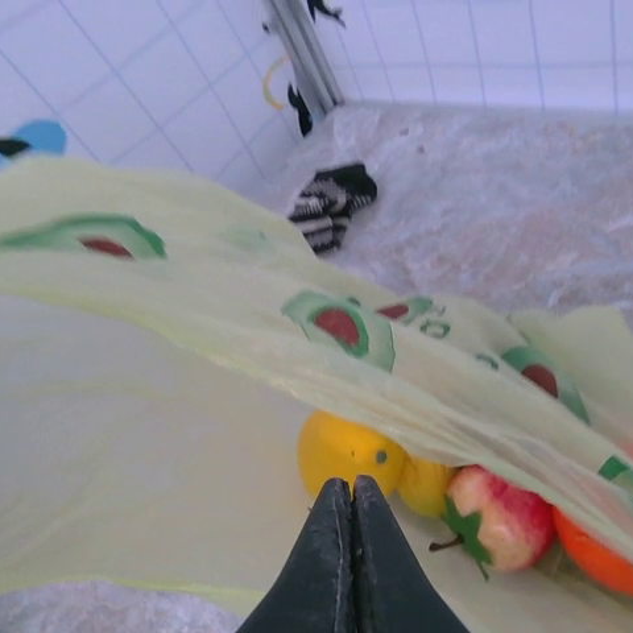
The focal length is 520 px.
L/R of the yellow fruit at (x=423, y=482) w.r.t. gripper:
right
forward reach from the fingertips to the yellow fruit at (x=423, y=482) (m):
0.158
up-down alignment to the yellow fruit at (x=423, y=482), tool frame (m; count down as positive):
0.145
